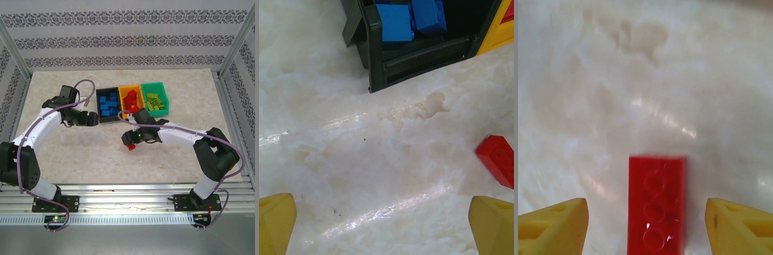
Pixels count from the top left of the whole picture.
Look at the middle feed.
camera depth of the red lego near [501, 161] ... 250 millimeters.
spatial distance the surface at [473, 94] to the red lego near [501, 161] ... 87 millimeters.
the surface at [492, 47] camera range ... 223 millimeters.
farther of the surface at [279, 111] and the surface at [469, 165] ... The surface at [469, 165].
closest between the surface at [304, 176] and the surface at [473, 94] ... The surface at [304, 176].
